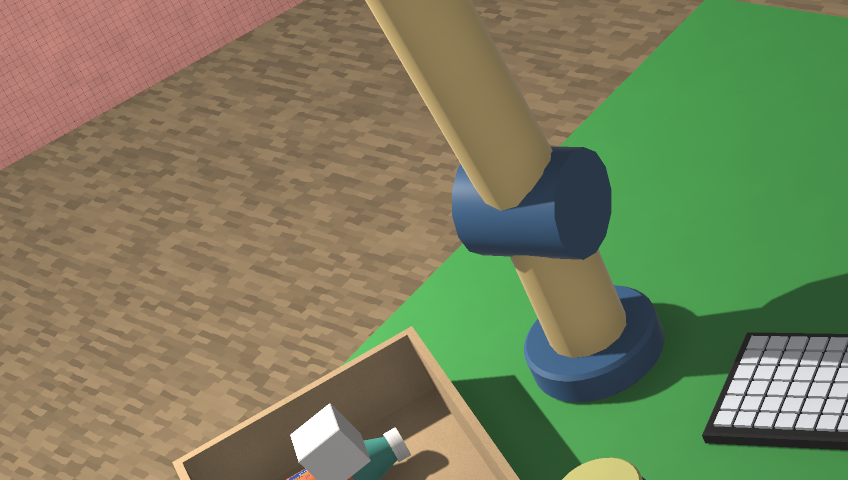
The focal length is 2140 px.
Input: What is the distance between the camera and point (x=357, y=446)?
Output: 1.92 m
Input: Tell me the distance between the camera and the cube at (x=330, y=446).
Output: 1.91 m
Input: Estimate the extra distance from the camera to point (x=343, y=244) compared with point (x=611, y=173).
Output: 1.81 m
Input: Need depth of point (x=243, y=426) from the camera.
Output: 2.02 m
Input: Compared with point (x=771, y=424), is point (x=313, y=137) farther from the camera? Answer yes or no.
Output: Yes
